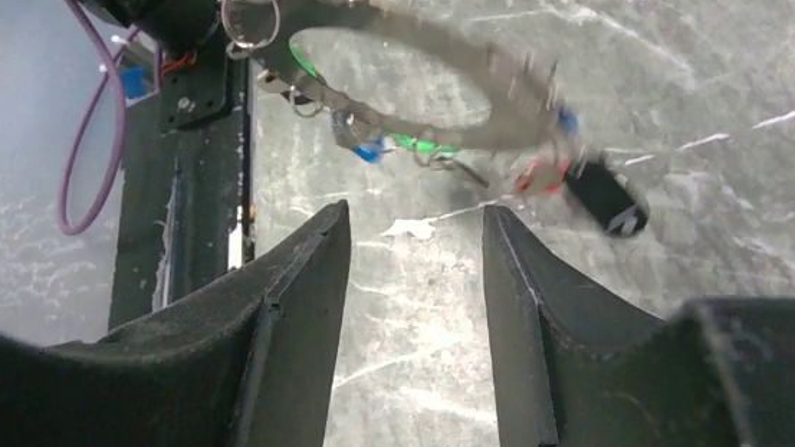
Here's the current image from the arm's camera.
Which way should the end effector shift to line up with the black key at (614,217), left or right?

right

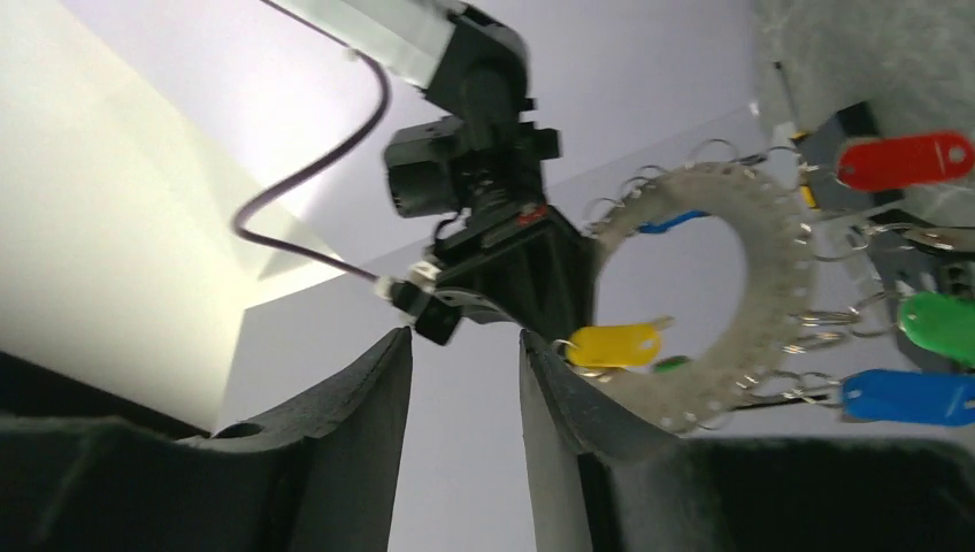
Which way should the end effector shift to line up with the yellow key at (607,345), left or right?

right

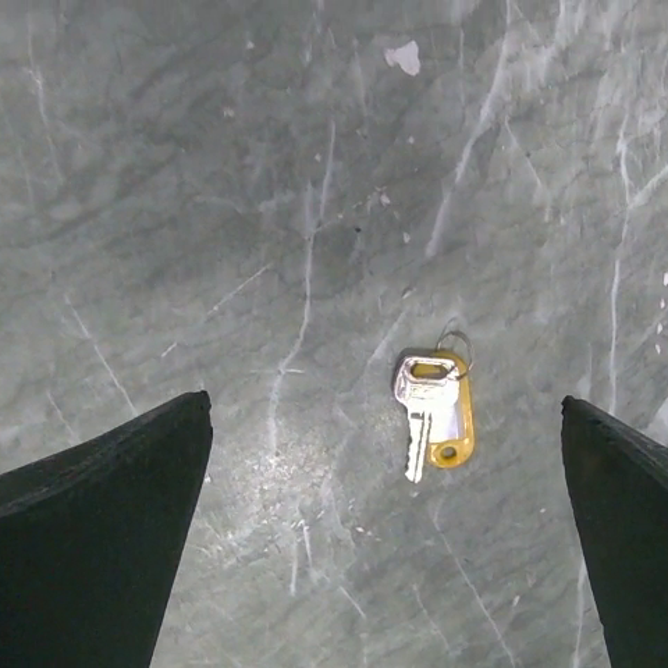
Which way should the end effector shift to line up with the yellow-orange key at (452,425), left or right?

right

